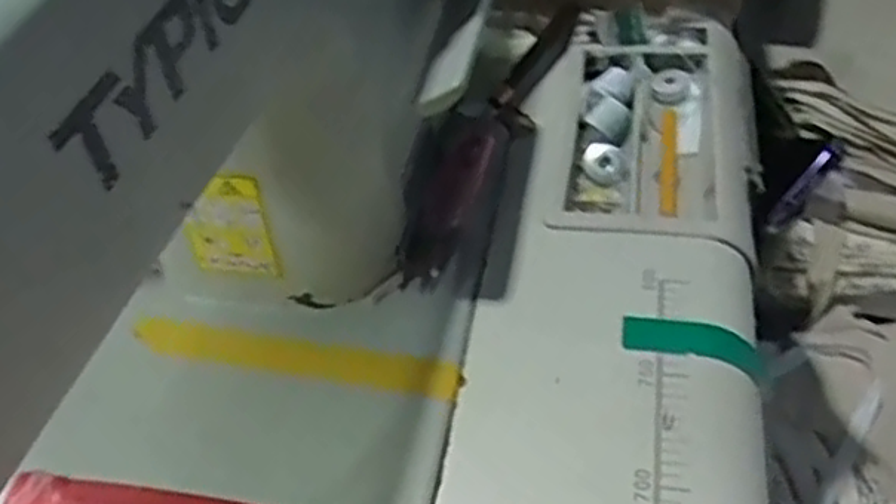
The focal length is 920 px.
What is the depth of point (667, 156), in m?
0.449
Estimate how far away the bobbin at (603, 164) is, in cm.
46.4
